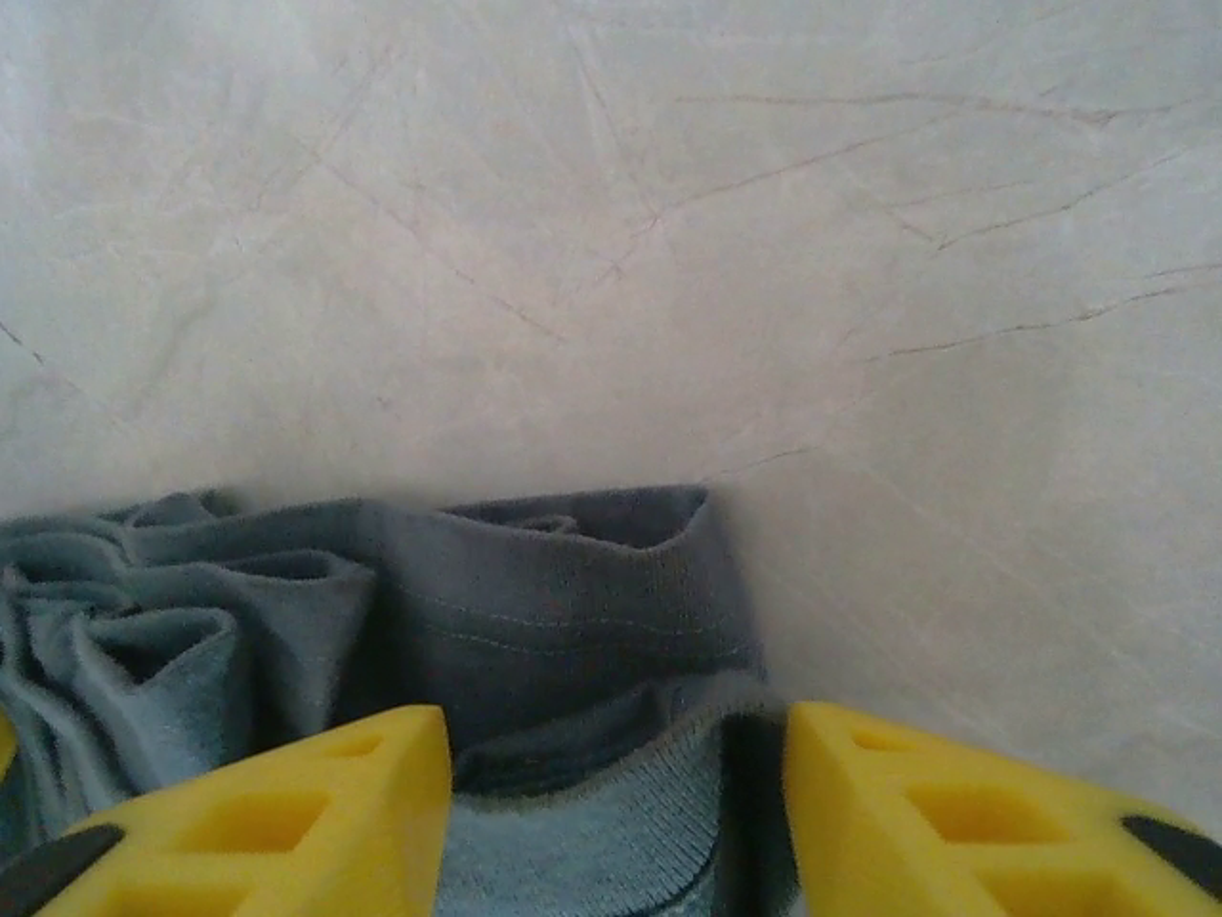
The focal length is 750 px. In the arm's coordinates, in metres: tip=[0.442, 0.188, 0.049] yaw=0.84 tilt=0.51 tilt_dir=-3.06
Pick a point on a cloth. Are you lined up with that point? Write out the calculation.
Cloth: pixel (184, 635)
Where the gripper would land: (656, 692)
Offset right in the image ~ -0.085 m
Offset up in the image ~ 0.000 m
Image right, in the arm's axes = (cos(yaw), sin(yaw)) = (cos(0.84), sin(0.84)) = (0.667, 0.745)
Image up, in the arm's axes = (-sin(yaw), cos(yaw)) = (-0.745, 0.667)
Move = offset right * image right + offset up * image up = -0.085 * (0.667, 0.745) + 0.000 * (-0.745, 0.667) = (-0.057, -0.063) m
Goal = tip + move = (0.442, 0.188) + (-0.057, -0.063) = (0.385, 0.125) m
Distance to move = sqrt((-0.057)**2 + (-0.063)**2) = 0.085 m
Lined up (within 0.02 m)? 0.085 >= 0.02, so no
